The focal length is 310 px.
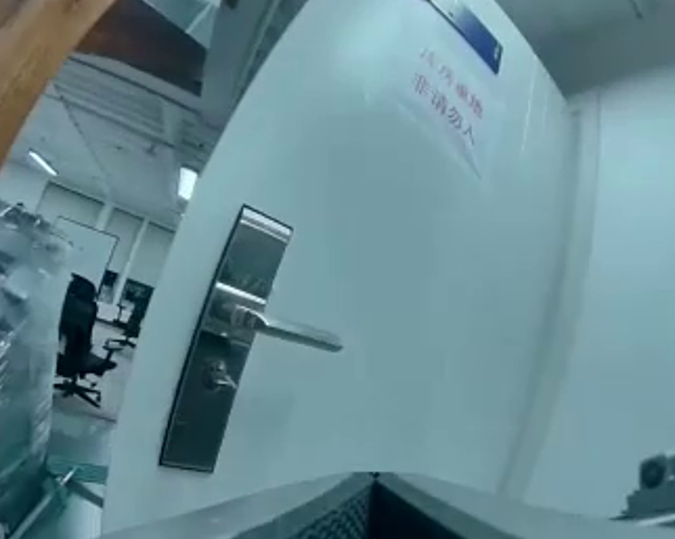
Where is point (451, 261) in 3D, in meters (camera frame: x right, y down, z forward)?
(0.214, -0.019, 0.573)

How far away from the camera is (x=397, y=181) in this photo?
0.51 metres

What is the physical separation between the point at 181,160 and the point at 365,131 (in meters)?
3.76

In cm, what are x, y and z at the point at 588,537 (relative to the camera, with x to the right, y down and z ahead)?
(5.3, 5.6, 4.1)

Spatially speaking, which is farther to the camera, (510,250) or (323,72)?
(510,250)

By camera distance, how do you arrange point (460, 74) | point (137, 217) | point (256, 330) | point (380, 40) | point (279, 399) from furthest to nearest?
point (137, 217) > point (460, 74) > point (380, 40) > point (279, 399) > point (256, 330)

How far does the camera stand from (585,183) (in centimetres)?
85.1

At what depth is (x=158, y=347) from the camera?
13.31 inches

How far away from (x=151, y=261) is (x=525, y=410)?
16.155ft

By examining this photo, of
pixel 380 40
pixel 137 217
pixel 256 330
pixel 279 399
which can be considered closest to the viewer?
pixel 256 330

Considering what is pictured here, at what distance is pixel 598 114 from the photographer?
885 mm

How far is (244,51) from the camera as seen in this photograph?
1.68 meters

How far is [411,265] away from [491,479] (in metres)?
0.63

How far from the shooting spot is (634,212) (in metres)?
0.70

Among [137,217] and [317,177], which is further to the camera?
[137,217]

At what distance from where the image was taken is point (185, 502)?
0.33 metres

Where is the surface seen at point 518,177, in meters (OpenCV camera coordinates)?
(0.441, -0.239, 0.706)

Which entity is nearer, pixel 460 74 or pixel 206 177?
pixel 206 177

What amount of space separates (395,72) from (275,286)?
42.6cm

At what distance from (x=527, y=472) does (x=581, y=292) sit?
1.756ft

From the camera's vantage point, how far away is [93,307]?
97.81 inches

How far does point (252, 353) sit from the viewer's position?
0.39 m

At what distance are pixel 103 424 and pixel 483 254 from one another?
280.0cm
